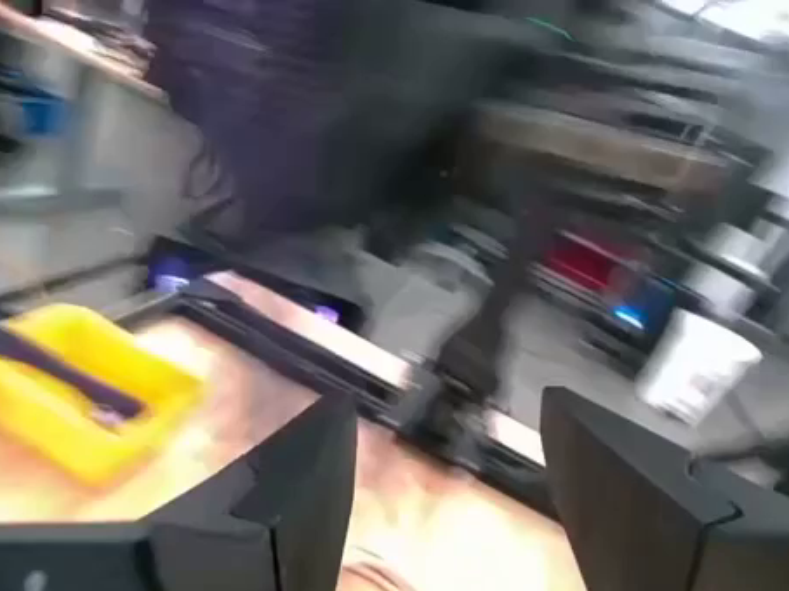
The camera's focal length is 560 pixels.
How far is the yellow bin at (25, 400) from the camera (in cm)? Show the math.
True size ≈ 12.5 cm
Edges: (32, 446), (110, 323)
Size in pixels = √((110 − 32)² + (446 − 323)²) = 146 px
Distance = focal length × true size ÷ size in pixels = 560 × 12.5 ÷ 146 = 47.9 cm
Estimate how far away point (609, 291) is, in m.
4.03
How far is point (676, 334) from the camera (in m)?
3.50
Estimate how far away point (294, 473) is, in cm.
6.9
